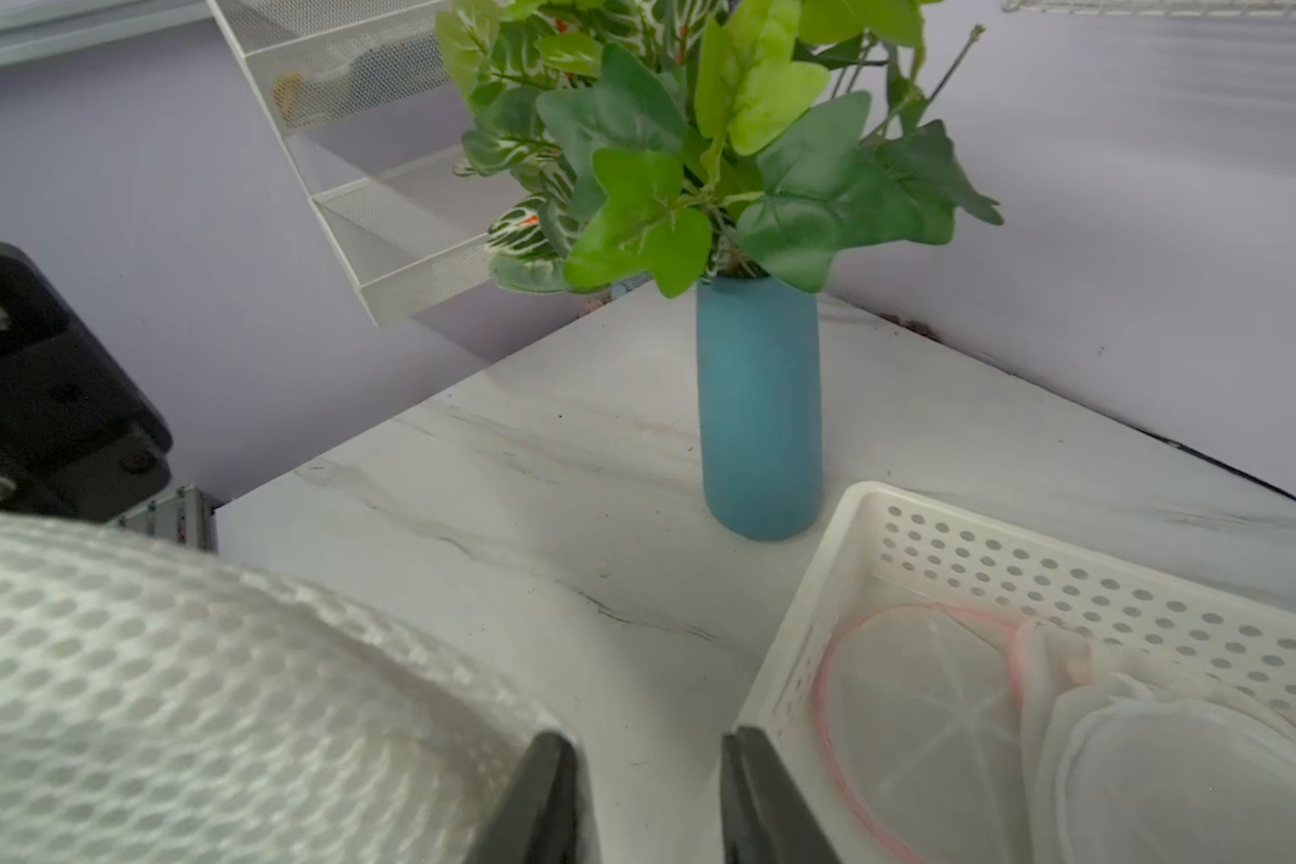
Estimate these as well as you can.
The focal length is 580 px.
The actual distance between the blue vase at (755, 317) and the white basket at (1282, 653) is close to 32.2 cm.
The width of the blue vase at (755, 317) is 8.4 cm.
